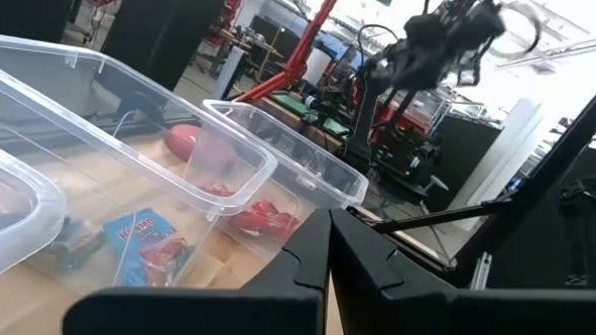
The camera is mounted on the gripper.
Please tell me the depth of pixel 21,64 as seen from the camera. Measure in inches. 12.2
Pixel 167,223 — depth in inches? 10.3
Length of the straight line joining pixel 498,134 and pixel 244,227 in inches? 190.2
Would pixel 225,250 be farther from the viewpoint than pixel 89,42? nope
Is pixel 16,171 less than 4 in out from the lens? nope
Pixel 21,64 and pixel 16,171: distance in inches? 9.0
